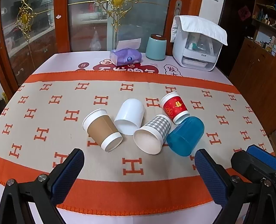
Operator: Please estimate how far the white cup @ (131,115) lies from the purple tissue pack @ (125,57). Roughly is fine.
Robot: 0.38m.
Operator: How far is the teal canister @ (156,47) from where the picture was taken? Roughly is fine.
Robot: 0.63m.
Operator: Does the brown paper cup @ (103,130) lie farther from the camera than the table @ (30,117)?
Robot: No.
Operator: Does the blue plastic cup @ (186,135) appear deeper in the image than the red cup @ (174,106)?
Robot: No.
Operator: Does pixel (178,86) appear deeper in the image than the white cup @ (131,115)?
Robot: Yes.
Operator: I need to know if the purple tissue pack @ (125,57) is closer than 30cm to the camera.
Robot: No.
